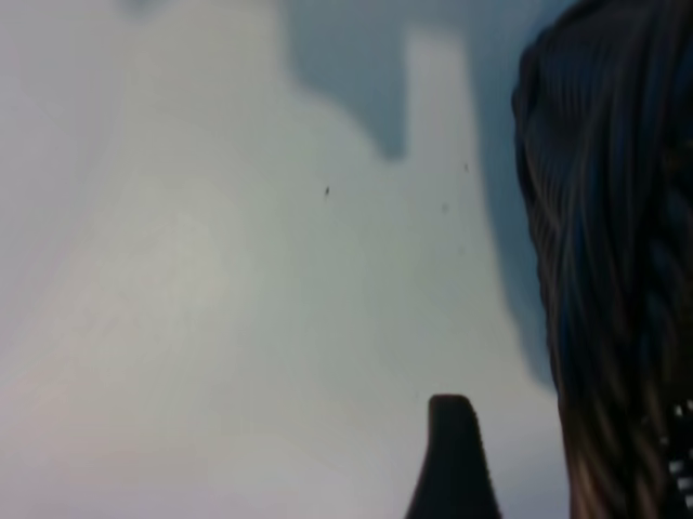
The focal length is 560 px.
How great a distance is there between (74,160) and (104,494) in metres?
0.12

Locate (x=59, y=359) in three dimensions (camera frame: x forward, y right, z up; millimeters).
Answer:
(177, -92, -36)

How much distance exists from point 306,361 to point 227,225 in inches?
2.05

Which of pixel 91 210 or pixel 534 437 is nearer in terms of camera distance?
pixel 91 210

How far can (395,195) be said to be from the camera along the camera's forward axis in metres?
0.16

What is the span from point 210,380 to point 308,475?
0.06 m

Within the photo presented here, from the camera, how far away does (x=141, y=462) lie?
0.646 ft

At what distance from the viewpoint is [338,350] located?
181 millimetres

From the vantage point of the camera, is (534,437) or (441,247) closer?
(441,247)

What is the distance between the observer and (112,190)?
0.513ft

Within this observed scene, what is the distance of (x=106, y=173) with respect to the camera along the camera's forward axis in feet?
0.51

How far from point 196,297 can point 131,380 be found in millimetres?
38

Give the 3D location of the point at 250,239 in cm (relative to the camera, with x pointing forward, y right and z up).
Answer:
(16.3, -3.0, 0.2)

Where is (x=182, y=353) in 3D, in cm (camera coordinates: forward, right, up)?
(17.9, -5.4, -3.4)

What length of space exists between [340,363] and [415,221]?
55mm

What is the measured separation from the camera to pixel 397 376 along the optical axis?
0.620 feet

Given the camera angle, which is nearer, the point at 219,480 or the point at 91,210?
the point at 91,210

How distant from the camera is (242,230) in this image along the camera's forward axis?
16.3 centimetres

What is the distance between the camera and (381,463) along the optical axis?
0.675ft

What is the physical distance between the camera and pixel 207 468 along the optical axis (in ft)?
0.65
